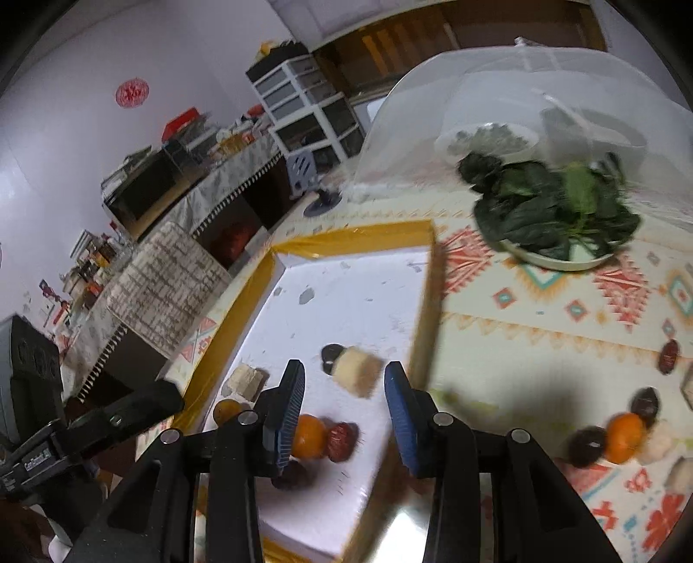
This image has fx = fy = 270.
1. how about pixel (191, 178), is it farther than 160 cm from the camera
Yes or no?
no
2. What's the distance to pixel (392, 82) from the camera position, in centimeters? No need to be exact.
Pixel (392, 82) sits about 108 cm away.
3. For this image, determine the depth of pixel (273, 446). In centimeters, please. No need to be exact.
Roughly 7 cm from the viewpoint.
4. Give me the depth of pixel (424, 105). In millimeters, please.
Roughly 332 mm from the viewpoint.
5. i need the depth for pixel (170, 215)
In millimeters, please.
It's about 987 mm away.
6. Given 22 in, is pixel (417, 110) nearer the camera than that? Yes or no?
yes
